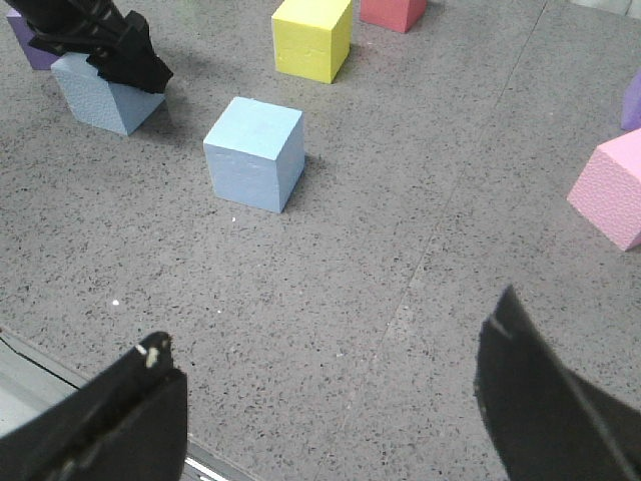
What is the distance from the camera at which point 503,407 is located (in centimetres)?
10.0

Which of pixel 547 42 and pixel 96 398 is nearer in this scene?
pixel 96 398

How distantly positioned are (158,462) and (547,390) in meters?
0.076

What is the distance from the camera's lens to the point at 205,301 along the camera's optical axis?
0.349 meters

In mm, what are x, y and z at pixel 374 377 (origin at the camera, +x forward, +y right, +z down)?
(314, 36, 94)

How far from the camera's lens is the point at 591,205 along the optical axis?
0.387 m

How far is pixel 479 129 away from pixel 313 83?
0.170m

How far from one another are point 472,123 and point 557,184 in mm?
97

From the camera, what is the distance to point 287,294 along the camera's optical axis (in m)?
0.352

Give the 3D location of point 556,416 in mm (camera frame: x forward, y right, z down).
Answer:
(81, 39, 30)

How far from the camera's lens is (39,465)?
65mm

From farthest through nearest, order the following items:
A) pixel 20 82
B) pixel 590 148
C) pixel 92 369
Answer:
1. pixel 20 82
2. pixel 590 148
3. pixel 92 369

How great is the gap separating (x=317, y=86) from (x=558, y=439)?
46.2cm

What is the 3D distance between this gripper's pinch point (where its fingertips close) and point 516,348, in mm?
42

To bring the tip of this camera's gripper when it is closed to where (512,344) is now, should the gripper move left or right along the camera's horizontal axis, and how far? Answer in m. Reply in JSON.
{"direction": "right", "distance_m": 0.036}

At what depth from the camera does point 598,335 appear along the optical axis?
33.3 centimetres

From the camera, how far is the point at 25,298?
35.1cm

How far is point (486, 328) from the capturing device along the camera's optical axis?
11.0 centimetres

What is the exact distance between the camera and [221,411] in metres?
0.301

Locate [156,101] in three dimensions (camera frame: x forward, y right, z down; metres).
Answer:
(0.481, -0.156, -0.123)

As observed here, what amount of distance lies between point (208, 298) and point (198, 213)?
0.264 ft

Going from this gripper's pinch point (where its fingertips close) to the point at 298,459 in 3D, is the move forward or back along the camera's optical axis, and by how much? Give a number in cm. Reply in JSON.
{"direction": "forward", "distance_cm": 16.8}

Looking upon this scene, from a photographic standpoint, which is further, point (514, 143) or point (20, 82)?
point (20, 82)

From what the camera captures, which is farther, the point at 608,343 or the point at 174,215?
the point at 174,215

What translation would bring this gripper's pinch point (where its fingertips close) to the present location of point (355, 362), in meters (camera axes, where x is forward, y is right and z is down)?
(0.204, 0.021, 0.054)

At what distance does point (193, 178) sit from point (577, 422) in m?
0.384

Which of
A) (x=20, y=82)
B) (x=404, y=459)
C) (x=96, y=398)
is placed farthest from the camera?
(x=20, y=82)
